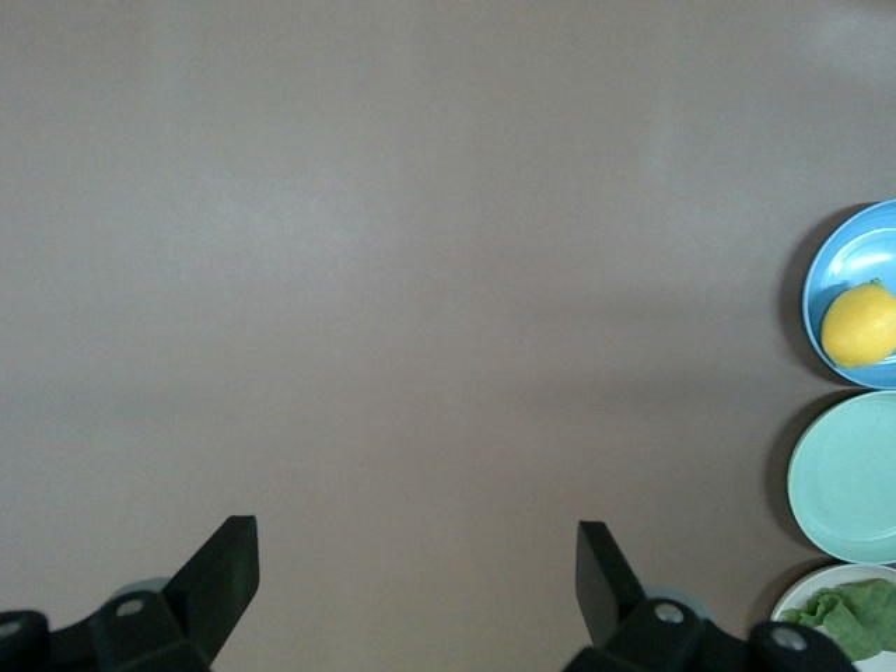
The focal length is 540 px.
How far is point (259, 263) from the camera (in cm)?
58.4
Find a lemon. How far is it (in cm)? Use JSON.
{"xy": [858, 325], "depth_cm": 52.5}
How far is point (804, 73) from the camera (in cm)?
54.7
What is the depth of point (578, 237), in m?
0.575
